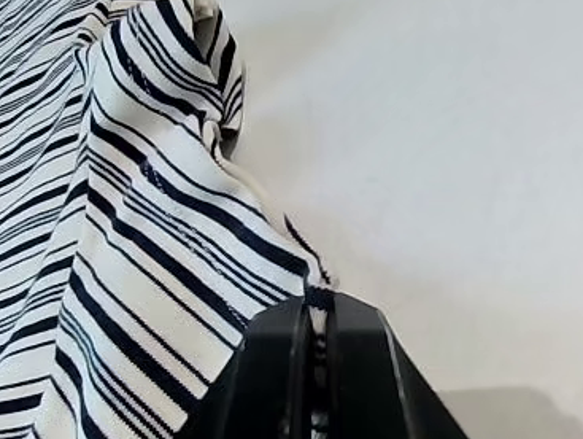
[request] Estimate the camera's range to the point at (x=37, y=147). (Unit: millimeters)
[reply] 238 millimeters
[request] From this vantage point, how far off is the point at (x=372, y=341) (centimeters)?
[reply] 7.8 centimeters
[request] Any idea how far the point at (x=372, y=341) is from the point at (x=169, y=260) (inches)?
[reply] 3.4 inches
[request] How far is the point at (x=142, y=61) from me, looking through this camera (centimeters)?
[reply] 17.9 centimeters
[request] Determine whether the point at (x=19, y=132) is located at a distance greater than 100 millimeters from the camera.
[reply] Yes
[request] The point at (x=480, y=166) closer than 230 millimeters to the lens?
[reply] Yes
